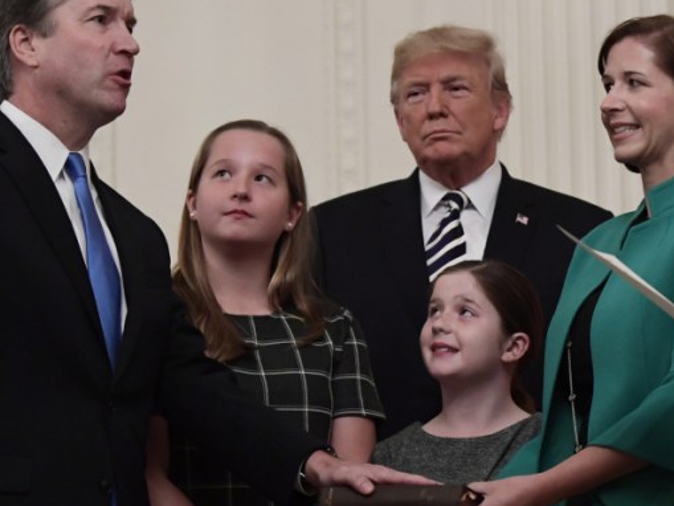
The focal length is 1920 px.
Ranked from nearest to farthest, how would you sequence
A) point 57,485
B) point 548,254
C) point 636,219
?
point 57,485 → point 636,219 → point 548,254

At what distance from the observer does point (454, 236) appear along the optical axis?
14.1 feet

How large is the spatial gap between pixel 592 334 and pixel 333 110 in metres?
2.90

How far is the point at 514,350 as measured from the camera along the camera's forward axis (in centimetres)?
365

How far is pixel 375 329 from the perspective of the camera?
13.5ft

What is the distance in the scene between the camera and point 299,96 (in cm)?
616

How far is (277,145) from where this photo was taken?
3873 millimetres

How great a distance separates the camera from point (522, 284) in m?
3.72

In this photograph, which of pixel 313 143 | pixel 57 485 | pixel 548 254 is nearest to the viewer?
pixel 57 485

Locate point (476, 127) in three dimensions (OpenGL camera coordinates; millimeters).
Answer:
(317, 286, -4368)

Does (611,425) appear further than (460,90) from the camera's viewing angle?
No

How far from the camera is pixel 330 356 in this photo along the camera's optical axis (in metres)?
3.68

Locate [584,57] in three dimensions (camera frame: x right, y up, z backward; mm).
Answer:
(774, 612, -5973)

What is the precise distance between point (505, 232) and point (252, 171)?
2.32 ft

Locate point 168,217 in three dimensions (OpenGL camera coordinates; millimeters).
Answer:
(-530, 111, -6107)

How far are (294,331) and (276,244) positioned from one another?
239mm

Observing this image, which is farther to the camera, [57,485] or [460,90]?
[460,90]

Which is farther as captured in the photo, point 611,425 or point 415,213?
point 415,213

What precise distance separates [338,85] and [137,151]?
2.21 feet

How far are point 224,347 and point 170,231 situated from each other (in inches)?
101

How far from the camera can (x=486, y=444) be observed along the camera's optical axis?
3.55 metres

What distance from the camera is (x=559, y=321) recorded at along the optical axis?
135 inches

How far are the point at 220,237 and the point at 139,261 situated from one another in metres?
0.55
